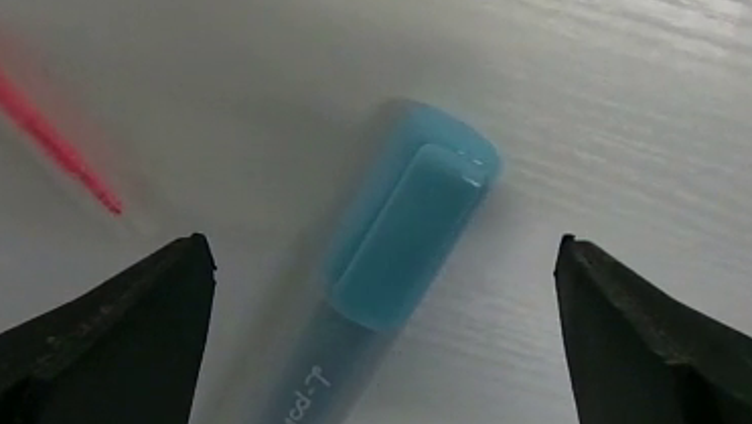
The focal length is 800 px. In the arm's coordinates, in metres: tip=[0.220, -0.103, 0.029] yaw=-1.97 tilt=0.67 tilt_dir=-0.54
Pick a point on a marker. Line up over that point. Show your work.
Marker: pixel (420, 195)
Going straight down, the gripper lands at: (374, 225)
Gap right in the image ≈ 0.009 m
Gap up in the image ≈ 0.006 m
Image right, in the arm's axes = (cos(yaw), sin(yaw)) = (cos(-1.97), sin(-1.97)) = (-0.389, -0.921)
Image up, in the arm's axes = (-sin(yaw), cos(yaw)) = (0.921, -0.389)
Move = gap right × image right + gap up × image up = 0.009 × (-0.389, -0.921) + 0.006 × (0.921, -0.389) = (0.002, -0.011) m
Target = tip + move = (0.220, -0.103) + (0.002, -0.011) = (0.222, -0.114) m
Distance to move = √(0.002² + (-0.011)²) = 0.011 m
Already lined up (within 0.02 m)? 0.011 < 0.02, so yes
